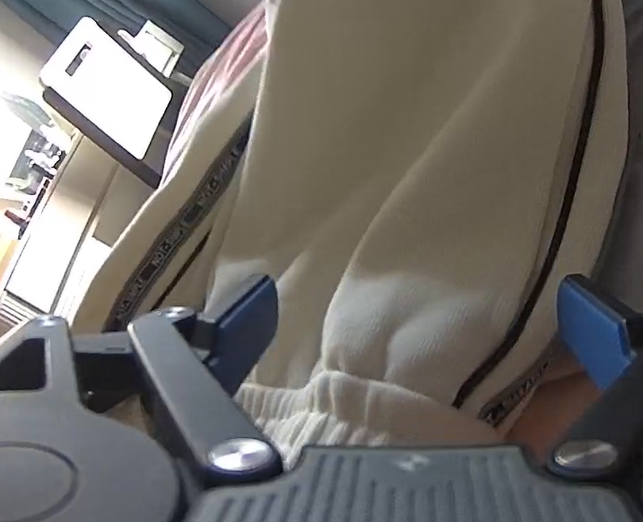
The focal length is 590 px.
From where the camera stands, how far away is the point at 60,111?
4.344 ft

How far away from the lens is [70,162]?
1450 millimetres

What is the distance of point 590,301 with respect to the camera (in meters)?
0.106

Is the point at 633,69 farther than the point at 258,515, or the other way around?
the point at 633,69

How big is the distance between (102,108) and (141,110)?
0.437 ft

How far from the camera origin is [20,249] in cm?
128.5

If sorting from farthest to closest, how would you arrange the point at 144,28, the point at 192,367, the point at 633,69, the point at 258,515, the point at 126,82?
the point at 144,28
the point at 126,82
the point at 633,69
the point at 192,367
the point at 258,515

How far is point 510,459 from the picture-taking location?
59 mm

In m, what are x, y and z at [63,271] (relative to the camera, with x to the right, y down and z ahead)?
(-0.625, 0.049, 1.337)

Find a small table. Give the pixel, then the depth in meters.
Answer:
[113,106], 1.467 meters

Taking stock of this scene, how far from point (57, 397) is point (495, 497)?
0.054m

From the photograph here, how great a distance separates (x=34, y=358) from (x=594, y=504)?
0.265 feet

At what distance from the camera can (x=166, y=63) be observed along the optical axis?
1815 millimetres

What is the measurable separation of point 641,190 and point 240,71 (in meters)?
0.554

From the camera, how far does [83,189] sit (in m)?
1.447

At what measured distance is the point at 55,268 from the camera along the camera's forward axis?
132.8 cm

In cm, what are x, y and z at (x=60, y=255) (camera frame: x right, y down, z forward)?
(-63.9, 1.0, 135.0)

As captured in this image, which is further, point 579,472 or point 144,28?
point 144,28
